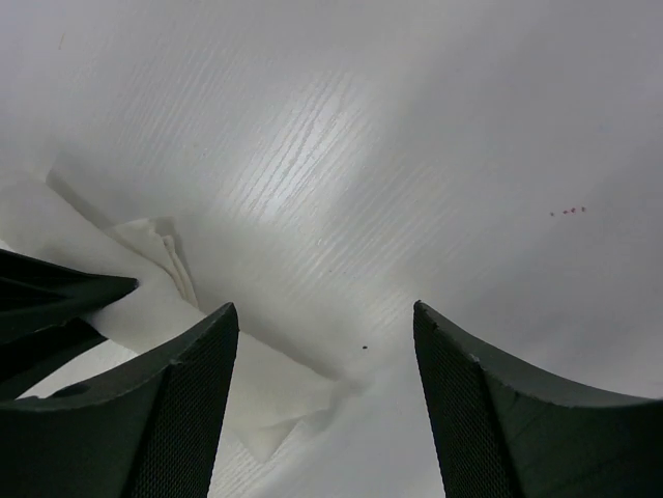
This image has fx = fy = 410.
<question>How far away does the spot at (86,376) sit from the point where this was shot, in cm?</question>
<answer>30.9 cm</answer>
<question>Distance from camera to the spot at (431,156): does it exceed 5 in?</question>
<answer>yes</answer>
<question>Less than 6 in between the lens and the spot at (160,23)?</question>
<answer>no</answer>
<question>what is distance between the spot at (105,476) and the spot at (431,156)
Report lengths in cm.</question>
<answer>17.6 cm</answer>
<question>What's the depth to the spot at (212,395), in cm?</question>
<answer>11.1 cm</answer>
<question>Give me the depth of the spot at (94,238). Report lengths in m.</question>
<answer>0.272 m</answer>
